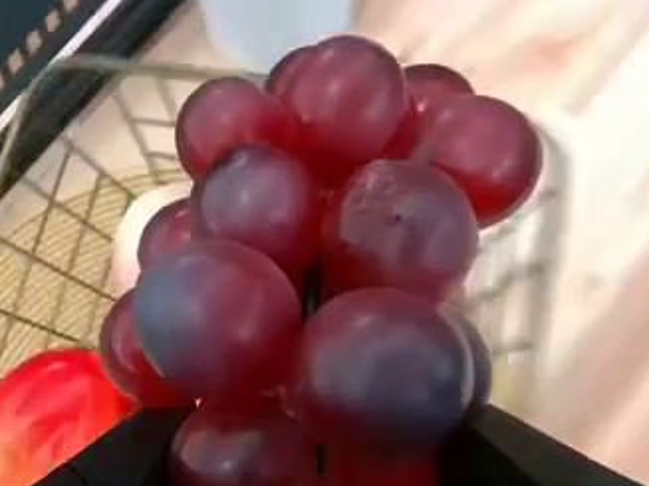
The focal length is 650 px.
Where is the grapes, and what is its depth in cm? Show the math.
Pixel: (328, 274)
Endpoints: (322, 231), (477, 231)
Size in pixels = 477 − 322 = 155 px
Actual size ≈ 2.0 cm
Depth = focal length × actual size / size in pixels = 650 × 2.0 / 155 = 8.4 cm
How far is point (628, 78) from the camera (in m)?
0.37
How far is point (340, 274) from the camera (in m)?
0.09
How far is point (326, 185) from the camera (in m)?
0.10
